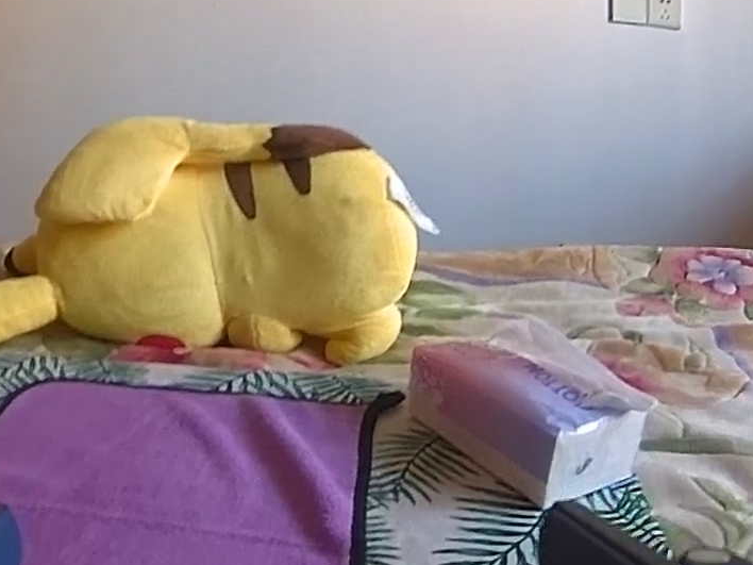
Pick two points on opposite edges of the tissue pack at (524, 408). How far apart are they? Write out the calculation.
Physical span ≈ 10.1 cm
Edges: (483, 466), (572, 344)
Span in pixels = √((572 − 483)² + (466 − 344)²) = 151 px
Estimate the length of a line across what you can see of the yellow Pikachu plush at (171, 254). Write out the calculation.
Physical span ≈ 21.5 cm
Edges: (169, 335), (176, 118)
Span in pixels = √((176 − 169)² + (335 − 118)²) = 217 px
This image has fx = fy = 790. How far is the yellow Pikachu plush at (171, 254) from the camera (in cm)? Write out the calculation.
Distance from the camera = focal length × physical span ÷ span in pixels = 790 × 21.5 ÷ 217 = 78.3 cm
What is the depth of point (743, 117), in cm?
152.5
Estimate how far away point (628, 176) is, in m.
1.628
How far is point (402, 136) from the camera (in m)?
1.691
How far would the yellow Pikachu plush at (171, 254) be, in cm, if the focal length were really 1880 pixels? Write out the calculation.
Distance from the camera = focal length × physical span ÷ span in pixels = 1880 × 21.5 ÷ 217 = 186.3 cm
